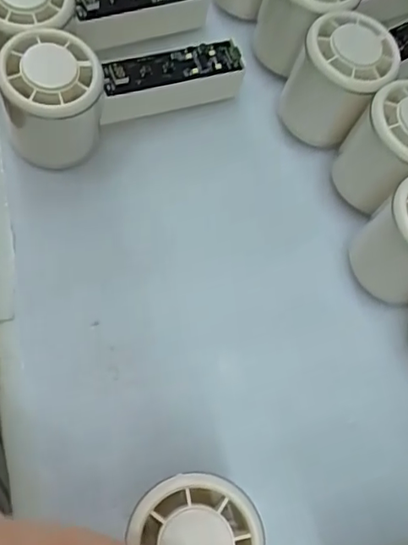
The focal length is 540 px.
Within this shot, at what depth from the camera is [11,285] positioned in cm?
31.9

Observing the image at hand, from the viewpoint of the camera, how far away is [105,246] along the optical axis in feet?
1.083

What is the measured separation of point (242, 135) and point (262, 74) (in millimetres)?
49

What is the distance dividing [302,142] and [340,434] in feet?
0.623

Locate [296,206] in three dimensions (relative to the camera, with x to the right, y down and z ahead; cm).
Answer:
(6.0, -4.3, 36.9)

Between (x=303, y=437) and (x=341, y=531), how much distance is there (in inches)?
2.05

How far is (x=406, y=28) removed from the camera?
0.382m

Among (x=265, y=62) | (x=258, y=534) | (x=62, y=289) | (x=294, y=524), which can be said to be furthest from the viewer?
(x=265, y=62)

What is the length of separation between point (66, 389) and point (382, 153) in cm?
22.0

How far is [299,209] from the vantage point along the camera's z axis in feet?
1.203

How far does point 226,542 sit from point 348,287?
17.3 cm

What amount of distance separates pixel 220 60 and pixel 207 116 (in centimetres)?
4.2

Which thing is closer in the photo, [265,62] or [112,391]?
[112,391]

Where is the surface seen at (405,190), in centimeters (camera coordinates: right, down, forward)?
(10.3, -4.1, 28.9)

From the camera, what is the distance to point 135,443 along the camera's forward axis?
28.7 cm

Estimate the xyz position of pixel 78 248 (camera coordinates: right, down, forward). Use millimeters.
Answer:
(-75, -14, 328)

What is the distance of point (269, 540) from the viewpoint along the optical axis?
0.890ft

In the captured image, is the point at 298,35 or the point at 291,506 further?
the point at 298,35

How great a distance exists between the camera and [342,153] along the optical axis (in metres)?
0.349

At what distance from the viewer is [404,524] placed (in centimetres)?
27.2

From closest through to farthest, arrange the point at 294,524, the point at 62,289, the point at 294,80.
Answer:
the point at 294,524, the point at 62,289, the point at 294,80

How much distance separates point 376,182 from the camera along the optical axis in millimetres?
330
